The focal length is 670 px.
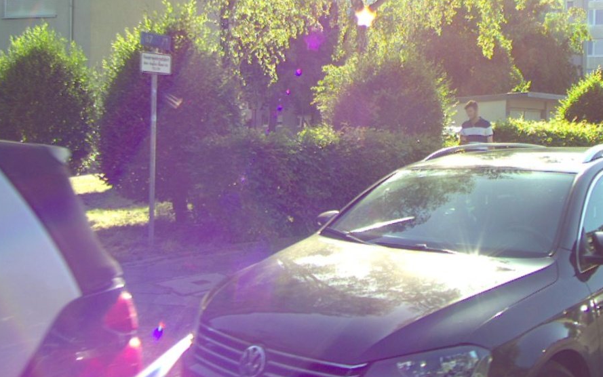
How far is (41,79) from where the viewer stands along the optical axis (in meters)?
12.4

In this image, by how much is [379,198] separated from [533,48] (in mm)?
39317

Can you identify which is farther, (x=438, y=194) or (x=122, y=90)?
(x=122, y=90)

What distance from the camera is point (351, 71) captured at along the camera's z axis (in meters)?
12.2

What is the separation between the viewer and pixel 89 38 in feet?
62.3

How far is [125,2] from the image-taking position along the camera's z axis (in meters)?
20.8

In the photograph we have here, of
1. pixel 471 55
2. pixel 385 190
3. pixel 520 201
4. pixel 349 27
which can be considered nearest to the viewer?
pixel 385 190

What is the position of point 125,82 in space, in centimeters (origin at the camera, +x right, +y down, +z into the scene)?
(-229, -132, 853)

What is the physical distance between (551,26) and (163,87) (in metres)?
38.9

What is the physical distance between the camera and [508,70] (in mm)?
30447

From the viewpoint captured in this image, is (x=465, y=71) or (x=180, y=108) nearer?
(x=180, y=108)

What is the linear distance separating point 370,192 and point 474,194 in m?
0.64

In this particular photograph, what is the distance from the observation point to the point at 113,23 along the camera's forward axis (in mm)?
20265

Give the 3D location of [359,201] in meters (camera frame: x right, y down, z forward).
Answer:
(0.36, 0.07, 4.32)

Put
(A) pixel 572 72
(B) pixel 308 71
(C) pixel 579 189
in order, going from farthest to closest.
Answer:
1. (B) pixel 308 71
2. (A) pixel 572 72
3. (C) pixel 579 189

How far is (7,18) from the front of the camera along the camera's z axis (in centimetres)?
1956

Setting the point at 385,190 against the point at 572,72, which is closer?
the point at 385,190

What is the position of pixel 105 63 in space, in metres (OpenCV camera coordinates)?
(-2.66, -1.62, 8.86)

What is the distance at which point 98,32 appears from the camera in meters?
19.3

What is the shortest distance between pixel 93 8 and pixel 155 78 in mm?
12037

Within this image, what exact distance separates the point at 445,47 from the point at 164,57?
90.2ft

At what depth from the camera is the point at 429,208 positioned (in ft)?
16.3

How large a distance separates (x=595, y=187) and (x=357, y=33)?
1685 centimetres
